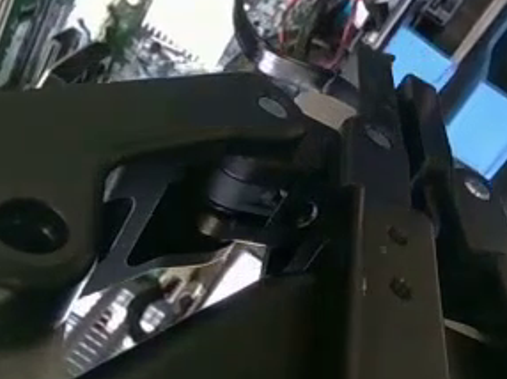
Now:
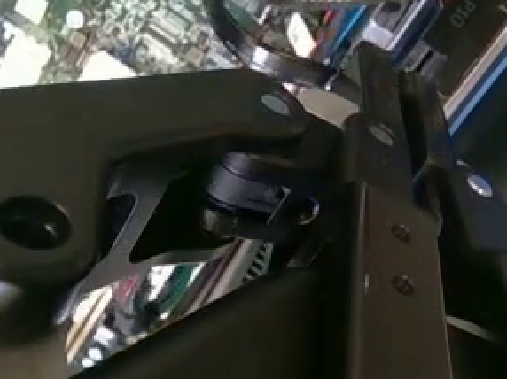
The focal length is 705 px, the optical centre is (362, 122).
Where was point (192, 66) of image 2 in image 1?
out of view
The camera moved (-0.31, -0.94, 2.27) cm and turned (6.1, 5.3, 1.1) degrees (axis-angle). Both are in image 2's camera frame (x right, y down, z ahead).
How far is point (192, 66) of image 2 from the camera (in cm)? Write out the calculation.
In image 1: out of view, so can't triangulate
Estimated depth ~ 32.9 cm
